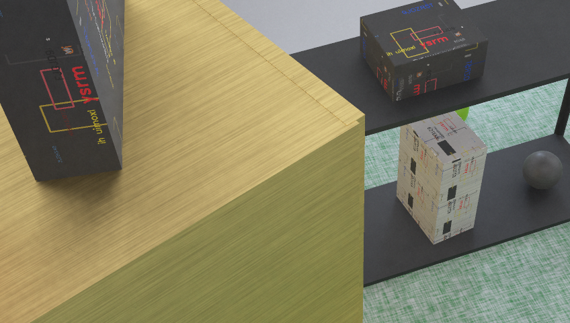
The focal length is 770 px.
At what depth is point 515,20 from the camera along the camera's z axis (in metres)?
0.95

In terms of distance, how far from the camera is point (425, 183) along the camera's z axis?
1.03 meters

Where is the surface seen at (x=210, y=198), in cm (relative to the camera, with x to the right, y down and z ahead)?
(-4.8, 2.4, 49.1)

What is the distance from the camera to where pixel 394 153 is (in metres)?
1.22

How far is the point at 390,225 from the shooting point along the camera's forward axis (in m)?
1.11

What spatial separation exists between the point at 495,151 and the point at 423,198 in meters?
0.21

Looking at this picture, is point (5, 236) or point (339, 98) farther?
point (339, 98)

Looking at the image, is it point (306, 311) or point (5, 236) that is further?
point (306, 311)

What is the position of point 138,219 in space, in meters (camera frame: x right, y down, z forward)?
(-0.092, 0.037, 0.483)

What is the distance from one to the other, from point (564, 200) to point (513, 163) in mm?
97

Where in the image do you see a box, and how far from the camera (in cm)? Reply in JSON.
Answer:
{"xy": [422, 47], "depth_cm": 84.3}

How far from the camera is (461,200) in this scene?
103.8 centimetres

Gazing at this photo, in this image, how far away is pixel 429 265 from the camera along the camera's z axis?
1069 mm

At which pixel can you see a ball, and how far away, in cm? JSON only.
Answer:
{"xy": [542, 169], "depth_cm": 110.3}

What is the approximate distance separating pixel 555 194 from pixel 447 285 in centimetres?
23.1

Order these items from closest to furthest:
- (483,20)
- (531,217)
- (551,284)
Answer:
(483,20) → (551,284) → (531,217)

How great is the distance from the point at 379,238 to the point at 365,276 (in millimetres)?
69

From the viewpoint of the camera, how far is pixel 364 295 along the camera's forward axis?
104.6cm

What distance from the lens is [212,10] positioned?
2.067 ft
